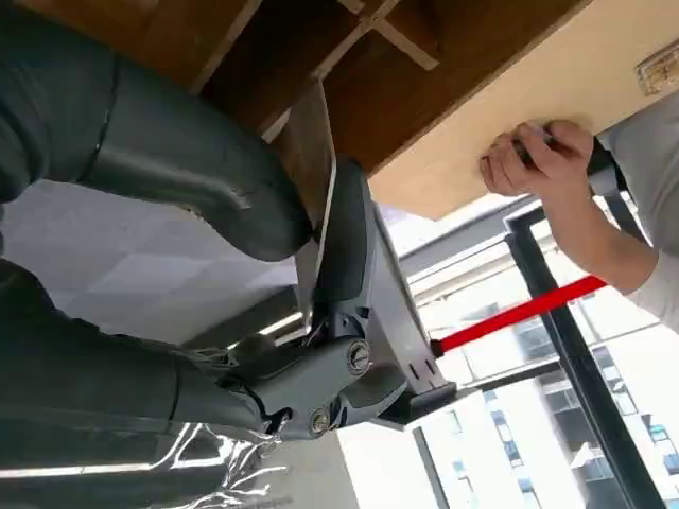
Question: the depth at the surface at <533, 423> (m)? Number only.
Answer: 3.50

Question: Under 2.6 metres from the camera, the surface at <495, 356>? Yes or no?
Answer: no

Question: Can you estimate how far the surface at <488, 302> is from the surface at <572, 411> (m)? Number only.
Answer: 1.30

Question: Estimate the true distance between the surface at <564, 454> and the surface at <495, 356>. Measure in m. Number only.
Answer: 0.82

